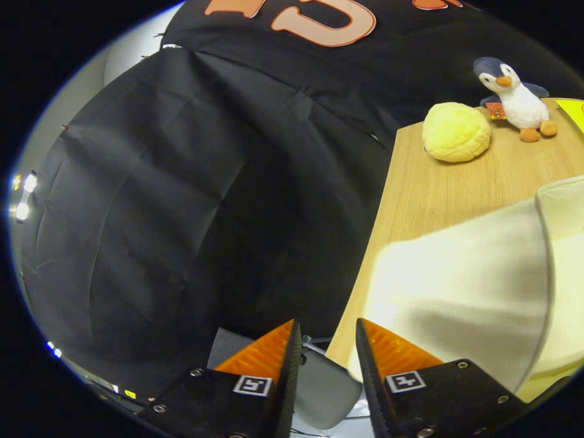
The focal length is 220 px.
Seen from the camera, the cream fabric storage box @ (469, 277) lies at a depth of 0.262 m.
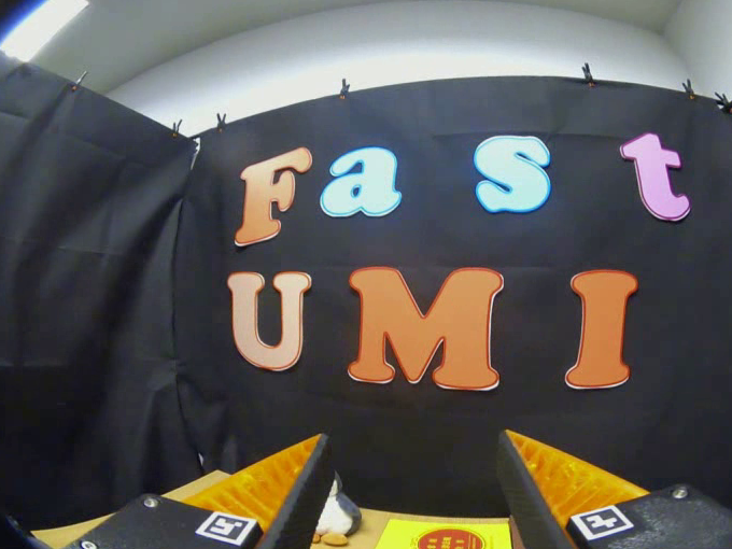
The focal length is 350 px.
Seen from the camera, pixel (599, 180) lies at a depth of 0.724 m.
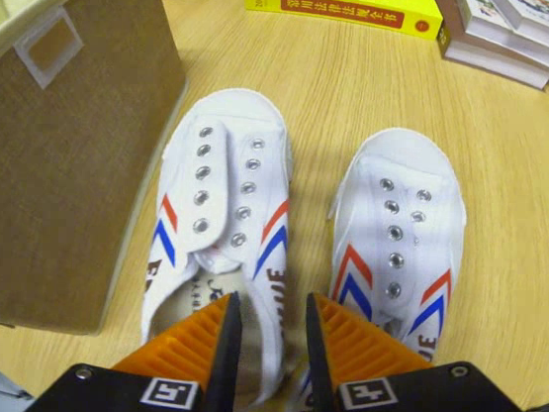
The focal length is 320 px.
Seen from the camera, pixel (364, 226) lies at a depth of 0.162 m.
